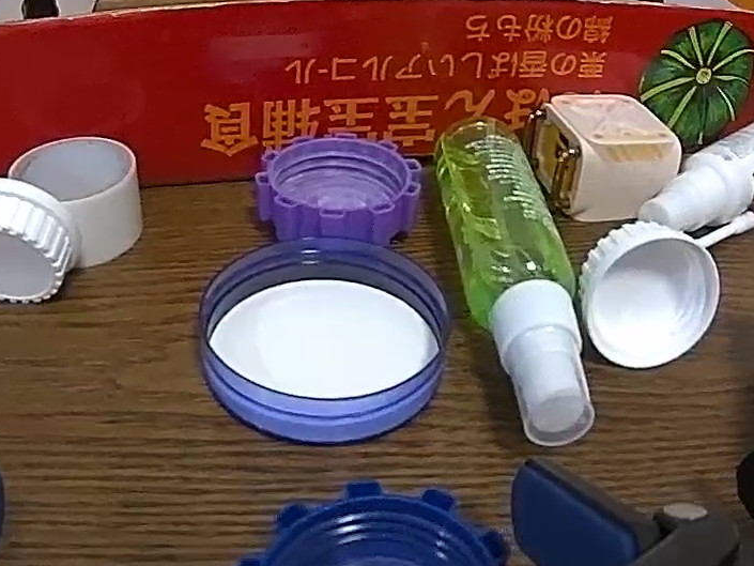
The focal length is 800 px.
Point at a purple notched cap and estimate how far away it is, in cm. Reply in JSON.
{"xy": [339, 188], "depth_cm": 26.2}
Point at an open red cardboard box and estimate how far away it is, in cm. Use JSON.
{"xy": [353, 90], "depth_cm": 28.1}
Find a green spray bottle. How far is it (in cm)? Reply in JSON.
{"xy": [506, 263], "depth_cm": 21.4}
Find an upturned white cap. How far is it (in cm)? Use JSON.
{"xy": [650, 290], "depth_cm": 21.1}
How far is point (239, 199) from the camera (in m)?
0.292
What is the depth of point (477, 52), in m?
0.275
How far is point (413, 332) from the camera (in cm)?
22.4
